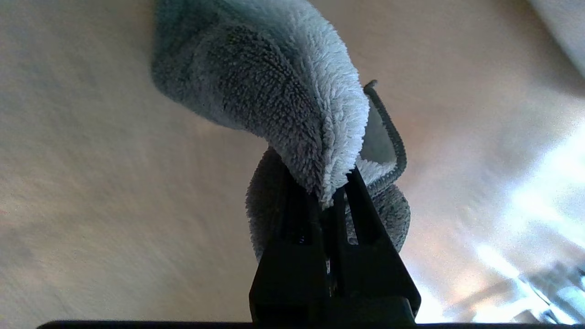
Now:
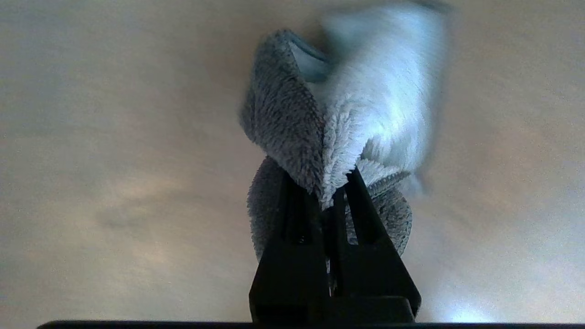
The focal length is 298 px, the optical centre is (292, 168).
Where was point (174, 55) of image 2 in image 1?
[51, 83]
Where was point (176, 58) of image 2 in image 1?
[54, 86]
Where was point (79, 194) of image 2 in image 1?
out of view
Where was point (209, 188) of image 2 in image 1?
[110, 202]
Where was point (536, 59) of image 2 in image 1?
[377, 72]
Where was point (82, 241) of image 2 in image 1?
out of view
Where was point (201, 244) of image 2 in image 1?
[109, 254]
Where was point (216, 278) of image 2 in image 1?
[130, 282]
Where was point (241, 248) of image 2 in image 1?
[152, 250]
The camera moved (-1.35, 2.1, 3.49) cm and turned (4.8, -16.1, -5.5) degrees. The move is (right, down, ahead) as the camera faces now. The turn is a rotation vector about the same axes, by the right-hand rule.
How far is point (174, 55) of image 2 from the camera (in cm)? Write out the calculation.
Same point in image 1: (51, 83)
Lens distortion: small
Corrected for the turn = (51, 83) rotated by (-4.8, 16.1, 5.5) degrees = (176, 105)
Parallax in y = 105 - 55 = 50 px
Pixels from centre = 105 - 168 = -63 px
Depth = (focal length * move down - pixels from centre * move ahead) / parallax = (298 * 2.1 - (-63) * 3.49) / 50 = (625.8 - (-219.87)) / 50 = 845.67 / 50 = 16.9 cm
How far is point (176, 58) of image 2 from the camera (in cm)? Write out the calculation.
Same point in image 1: (54, 86)
Lens distortion: small
Corrected for the turn = (54, 86) rotated by (-4.8, 16.1, 5.5) degrees = (177, 108)
Parallax in y = 108 - 58 = 50 px
Pixels from centre = 108 - 168 = -60 px
Depth = (focal length * move down - pixels from centre * move ahead) / parallax = (298 * 2.1 - (-60) * 3.49) / 50 = (625.8 - (-209.4)) / 50 = 835.2 / 50 = 16.7 cm
